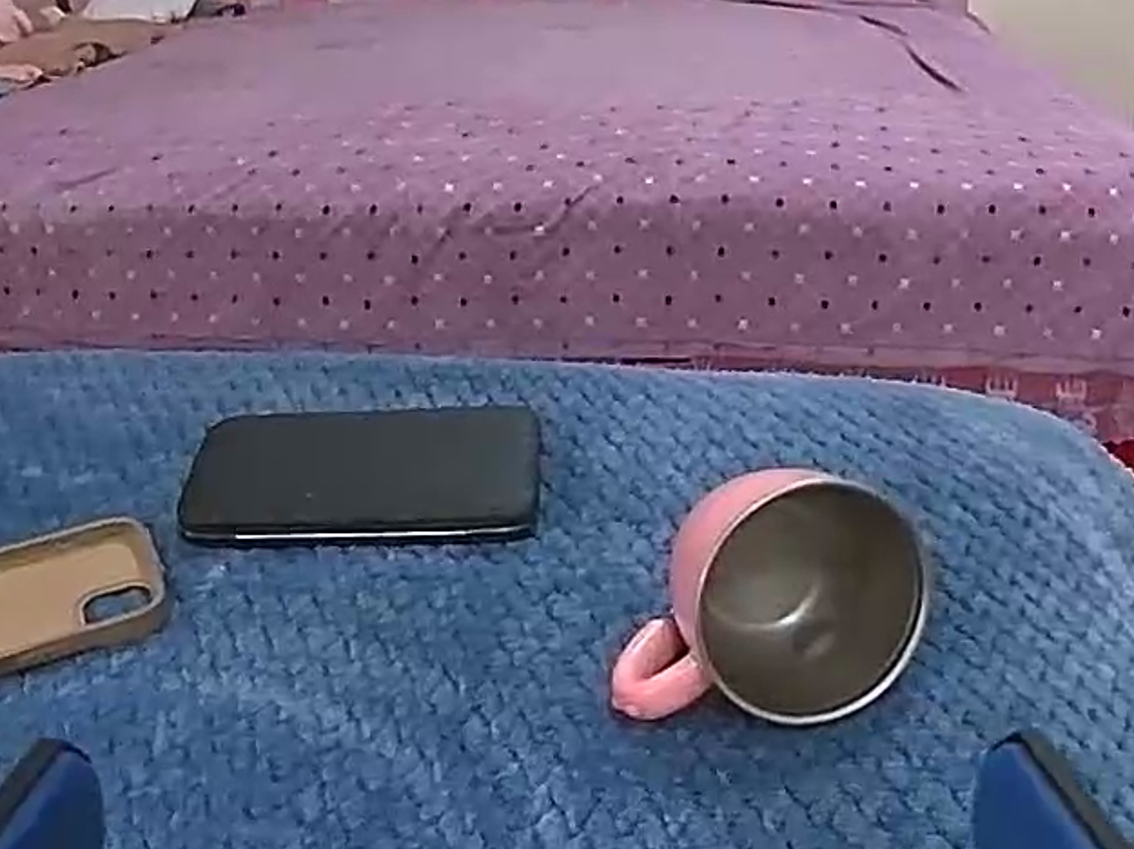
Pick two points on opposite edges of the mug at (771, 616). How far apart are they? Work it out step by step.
Physical span ≈ 8.2 cm
Edge pixels: (764, 723), (782, 469)
Apparent span = √((782 - 764)² + (723 - 469)²) = 255 px
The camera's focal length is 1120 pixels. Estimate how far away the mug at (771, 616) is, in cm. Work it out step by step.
Distance = focal length × physical span / apparent span = 1120 × 8.2 / 255 = 36.0 cm
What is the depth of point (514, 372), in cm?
55.7
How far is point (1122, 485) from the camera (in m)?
0.512
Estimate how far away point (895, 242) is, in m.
1.018
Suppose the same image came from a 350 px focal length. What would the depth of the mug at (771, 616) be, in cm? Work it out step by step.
Distance = focal length × physical span / apparent span = 350 × 8.2 / 255 = 11.3 cm
